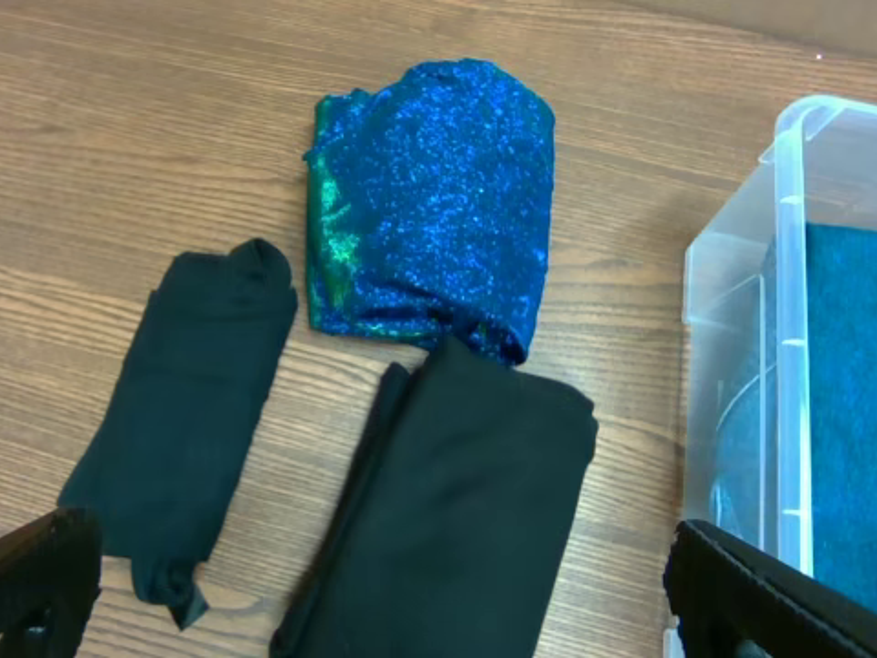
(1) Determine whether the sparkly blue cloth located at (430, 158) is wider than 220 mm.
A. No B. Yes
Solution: A. No
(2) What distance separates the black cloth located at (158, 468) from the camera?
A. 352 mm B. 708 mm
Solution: A. 352 mm
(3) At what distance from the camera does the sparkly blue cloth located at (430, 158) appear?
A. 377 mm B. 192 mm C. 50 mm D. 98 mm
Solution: A. 377 mm
